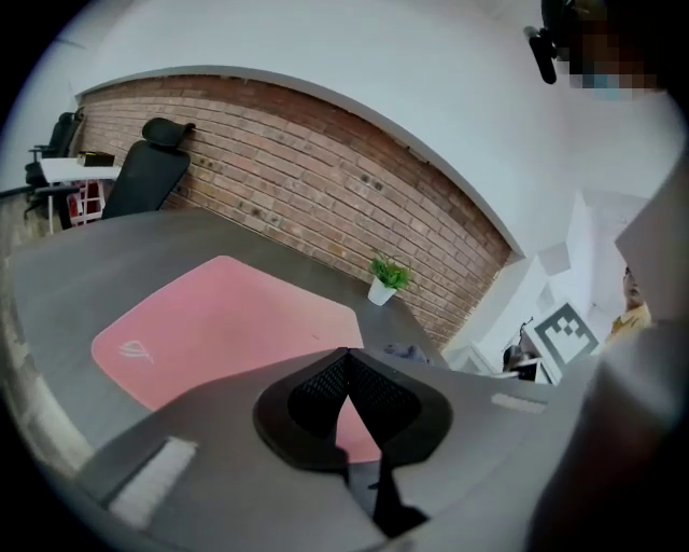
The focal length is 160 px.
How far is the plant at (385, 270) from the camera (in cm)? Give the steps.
Physical size ≈ 16.5 cm
Opposite edges: (372, 262), (406, 283)
Size in the image = sqrt((406 - 372)^2 + (283 - 262)^2) = 40 px
Depth = focal length * physical size / size in the image = 160 * 16.5 / 40 = 66.0 cm
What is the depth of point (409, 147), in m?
0.632
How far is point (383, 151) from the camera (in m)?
0.636
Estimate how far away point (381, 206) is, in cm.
72.4
